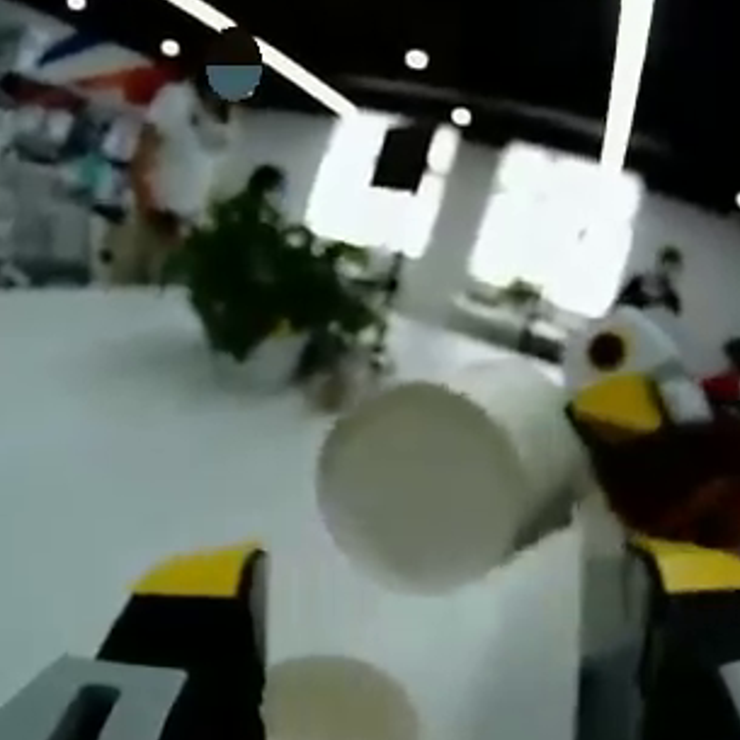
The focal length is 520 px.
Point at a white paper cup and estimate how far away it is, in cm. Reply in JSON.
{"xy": [445, 476], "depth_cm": 11.3}
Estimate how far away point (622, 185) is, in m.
5.004
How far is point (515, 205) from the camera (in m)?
5.227
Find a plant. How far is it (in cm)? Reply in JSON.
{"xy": [263, 280], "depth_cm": 70.8}
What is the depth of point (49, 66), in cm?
347.6
